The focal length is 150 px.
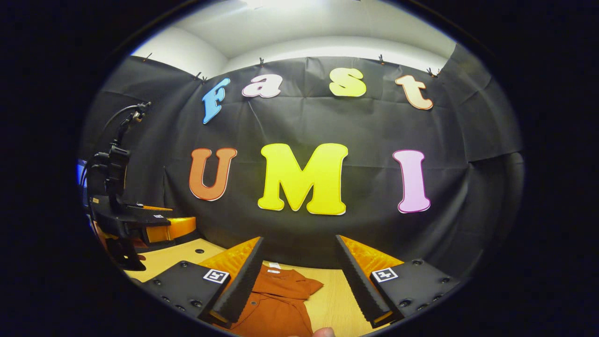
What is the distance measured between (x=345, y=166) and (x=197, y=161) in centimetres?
76.2

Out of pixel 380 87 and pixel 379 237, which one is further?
pixel 380 87

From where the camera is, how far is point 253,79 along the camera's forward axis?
0.737 metres

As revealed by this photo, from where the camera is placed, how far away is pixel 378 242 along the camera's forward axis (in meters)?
0.504

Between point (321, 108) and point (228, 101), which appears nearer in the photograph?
point (321, 108)

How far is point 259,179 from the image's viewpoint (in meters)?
0.625

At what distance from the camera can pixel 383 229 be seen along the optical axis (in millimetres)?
502

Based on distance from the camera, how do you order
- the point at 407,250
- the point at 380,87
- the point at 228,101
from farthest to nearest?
the point at 228,101 → the point at 380,87 → the point at 407,250

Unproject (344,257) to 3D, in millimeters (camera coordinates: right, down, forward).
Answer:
(38, 83, 105)

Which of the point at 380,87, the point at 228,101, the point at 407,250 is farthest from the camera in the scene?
the point at 228,101

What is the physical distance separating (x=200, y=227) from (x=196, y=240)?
0.160 m

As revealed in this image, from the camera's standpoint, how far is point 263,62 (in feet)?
2.439

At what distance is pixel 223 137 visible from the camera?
0.693 meters

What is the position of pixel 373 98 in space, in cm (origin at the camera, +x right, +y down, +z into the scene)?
(37.4, -42.7, 61.4)

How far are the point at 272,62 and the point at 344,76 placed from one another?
505 mm

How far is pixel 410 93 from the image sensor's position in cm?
56.6

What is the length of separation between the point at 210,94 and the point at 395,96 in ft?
3.875

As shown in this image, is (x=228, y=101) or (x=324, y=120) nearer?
(x=324, y=120)

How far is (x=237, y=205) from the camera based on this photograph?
2.027ft

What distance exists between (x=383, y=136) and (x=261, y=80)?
777 millimetres

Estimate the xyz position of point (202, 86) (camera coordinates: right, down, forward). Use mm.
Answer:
(-799, -798, 824)

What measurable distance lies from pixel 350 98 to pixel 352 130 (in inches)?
8.87

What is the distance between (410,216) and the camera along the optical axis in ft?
1.579
